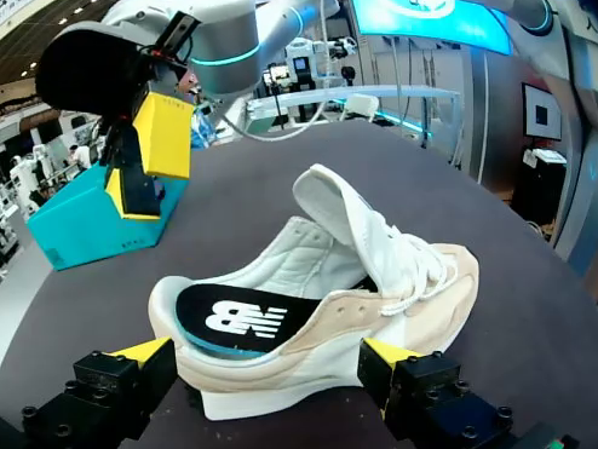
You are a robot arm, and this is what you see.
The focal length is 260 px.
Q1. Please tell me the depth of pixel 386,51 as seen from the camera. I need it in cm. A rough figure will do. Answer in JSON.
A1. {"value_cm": 351}

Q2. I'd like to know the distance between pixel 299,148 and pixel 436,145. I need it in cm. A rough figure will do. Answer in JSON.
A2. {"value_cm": 258}

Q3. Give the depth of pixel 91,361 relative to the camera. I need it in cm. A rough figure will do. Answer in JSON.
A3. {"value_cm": 5}

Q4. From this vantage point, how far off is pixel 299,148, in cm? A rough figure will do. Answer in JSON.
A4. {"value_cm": 72}

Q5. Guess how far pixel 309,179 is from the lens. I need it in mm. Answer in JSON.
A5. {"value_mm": 144}

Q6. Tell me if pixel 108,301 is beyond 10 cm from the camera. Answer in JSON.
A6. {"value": true}

